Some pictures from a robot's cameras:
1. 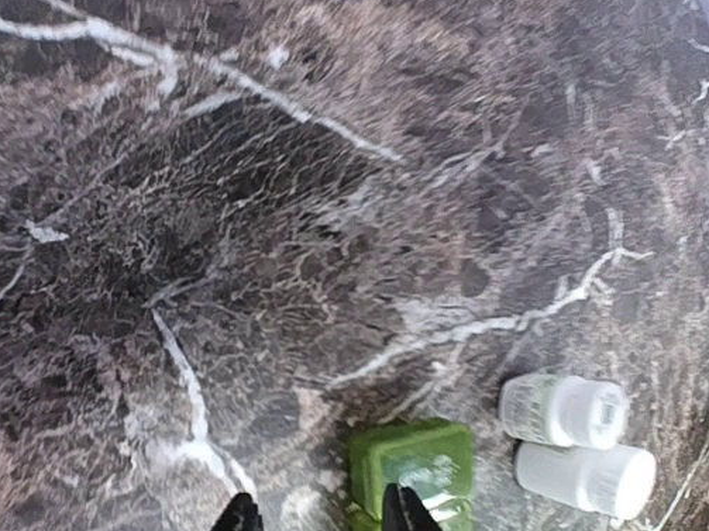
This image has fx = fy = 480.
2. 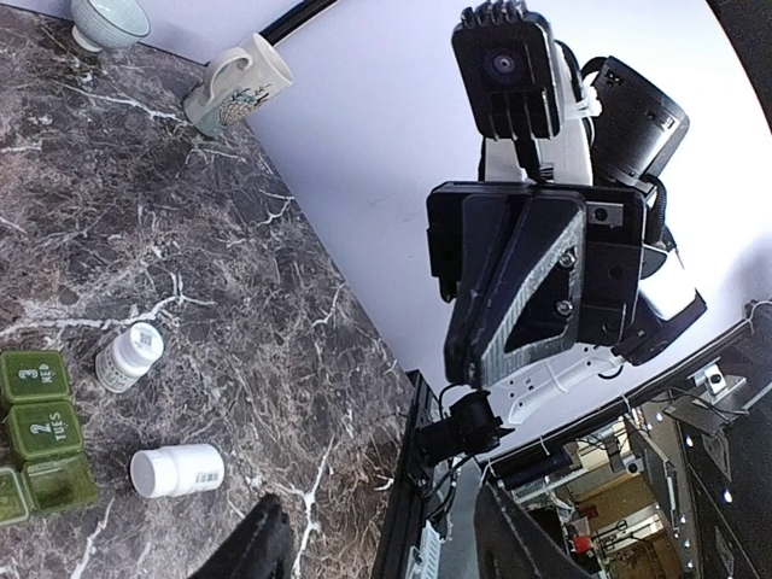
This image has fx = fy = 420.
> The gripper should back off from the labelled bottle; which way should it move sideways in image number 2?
right
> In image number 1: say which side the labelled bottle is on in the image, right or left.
right
